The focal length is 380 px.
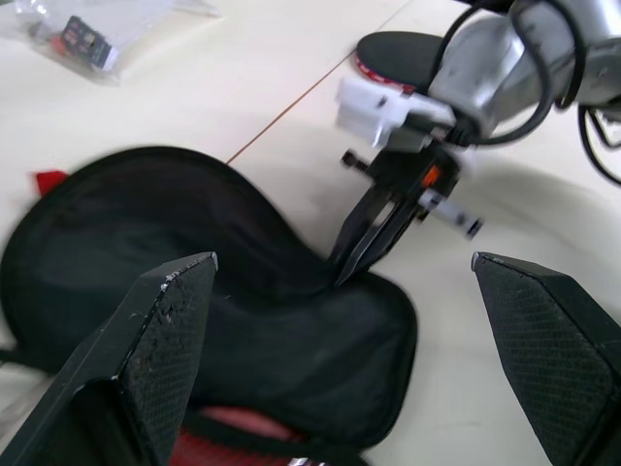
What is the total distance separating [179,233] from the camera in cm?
27.3

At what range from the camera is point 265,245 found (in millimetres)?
276

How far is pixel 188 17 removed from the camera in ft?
1.615

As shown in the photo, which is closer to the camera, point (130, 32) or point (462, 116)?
point (462, 116)

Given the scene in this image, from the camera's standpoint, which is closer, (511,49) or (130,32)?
(511,49)

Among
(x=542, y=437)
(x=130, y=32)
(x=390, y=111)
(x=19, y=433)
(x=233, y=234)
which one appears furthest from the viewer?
(x=130, y=32)

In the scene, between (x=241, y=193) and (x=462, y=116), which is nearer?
(x=462, y=116)

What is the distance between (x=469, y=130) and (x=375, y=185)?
0.066 m

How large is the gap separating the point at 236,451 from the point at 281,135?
267mm

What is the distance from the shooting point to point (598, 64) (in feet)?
0.734

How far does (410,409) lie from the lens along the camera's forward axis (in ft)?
0.725

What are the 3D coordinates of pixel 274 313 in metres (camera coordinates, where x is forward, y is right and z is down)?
(0.247, -0.023, 0.049)

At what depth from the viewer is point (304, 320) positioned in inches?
9.71

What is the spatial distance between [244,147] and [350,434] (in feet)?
0.815

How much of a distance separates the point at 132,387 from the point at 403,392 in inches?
7.81

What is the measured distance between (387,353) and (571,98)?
0.202 m

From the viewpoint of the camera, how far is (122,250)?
0.849 ft

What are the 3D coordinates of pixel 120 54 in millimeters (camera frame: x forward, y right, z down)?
(385, -193, -186)

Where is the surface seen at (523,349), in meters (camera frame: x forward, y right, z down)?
(0.079, 0.044, 0.023)

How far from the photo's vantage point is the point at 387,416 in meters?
0.216

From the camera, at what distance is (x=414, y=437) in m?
0.211

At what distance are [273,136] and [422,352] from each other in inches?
9.10

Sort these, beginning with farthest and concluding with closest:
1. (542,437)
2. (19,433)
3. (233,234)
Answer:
(233,234) → (542,437) → (19,433)
